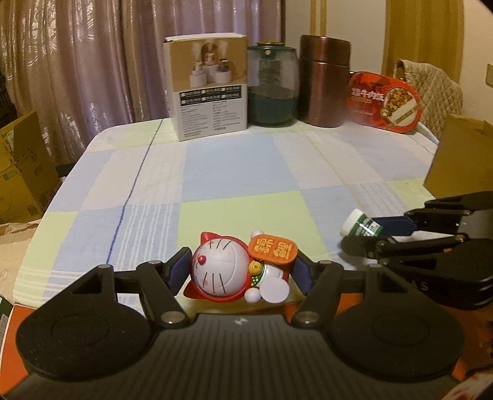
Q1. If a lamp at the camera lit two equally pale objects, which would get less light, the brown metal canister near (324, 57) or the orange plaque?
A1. The brown metal canister.

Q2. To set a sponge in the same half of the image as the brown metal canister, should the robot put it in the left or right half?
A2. Right.

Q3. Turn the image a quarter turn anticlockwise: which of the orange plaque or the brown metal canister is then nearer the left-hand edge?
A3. The brown metal canister.

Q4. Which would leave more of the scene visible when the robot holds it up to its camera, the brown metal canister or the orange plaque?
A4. The orange plaque.

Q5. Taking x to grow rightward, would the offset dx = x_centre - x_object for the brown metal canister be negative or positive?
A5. Negative.

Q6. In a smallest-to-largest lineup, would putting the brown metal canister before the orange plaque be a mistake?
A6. Yes.

